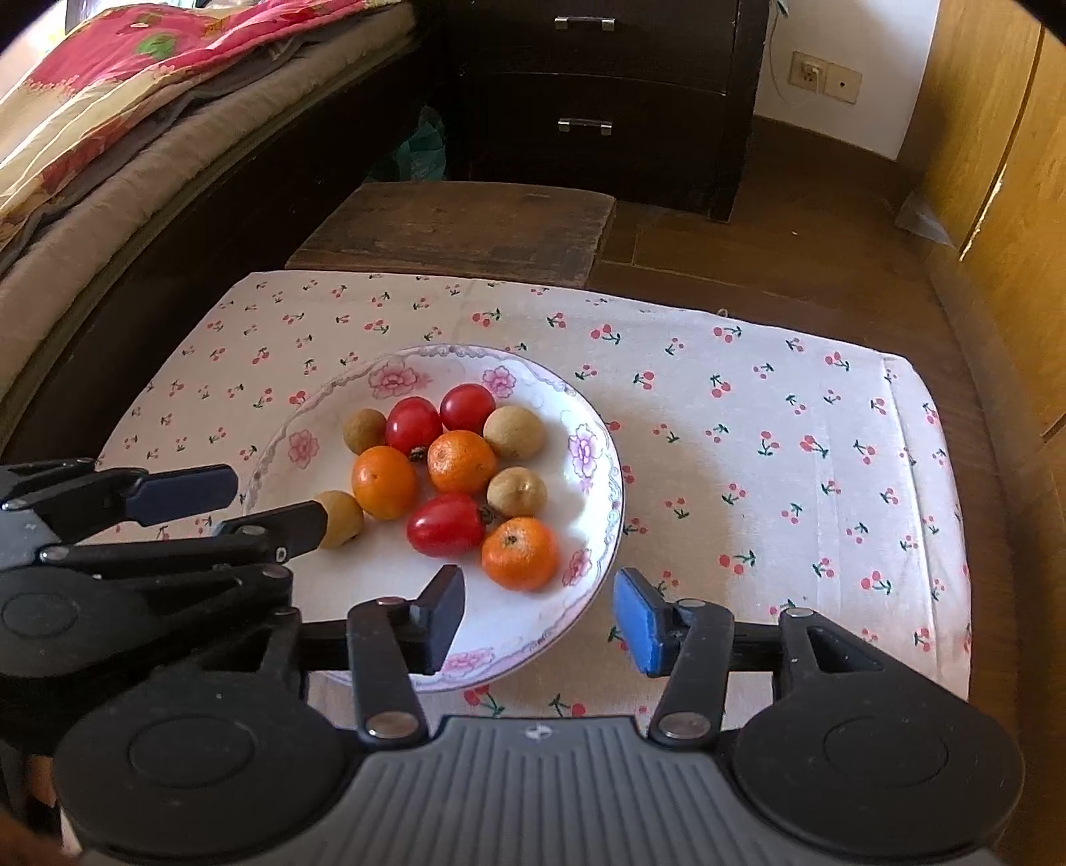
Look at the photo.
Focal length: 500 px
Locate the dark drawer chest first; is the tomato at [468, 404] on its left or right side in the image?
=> left
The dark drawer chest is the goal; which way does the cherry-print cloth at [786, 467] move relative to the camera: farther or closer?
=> farther
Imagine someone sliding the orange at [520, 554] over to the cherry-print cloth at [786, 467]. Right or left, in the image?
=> right
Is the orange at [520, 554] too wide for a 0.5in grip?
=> Yes
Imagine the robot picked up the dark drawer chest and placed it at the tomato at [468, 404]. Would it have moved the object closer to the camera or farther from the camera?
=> closer
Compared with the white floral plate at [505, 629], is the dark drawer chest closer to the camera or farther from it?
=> farther
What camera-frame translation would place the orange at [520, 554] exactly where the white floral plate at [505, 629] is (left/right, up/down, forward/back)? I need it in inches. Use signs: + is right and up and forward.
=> -0.3, -1.3, -0.1
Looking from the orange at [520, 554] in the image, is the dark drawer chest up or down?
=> up
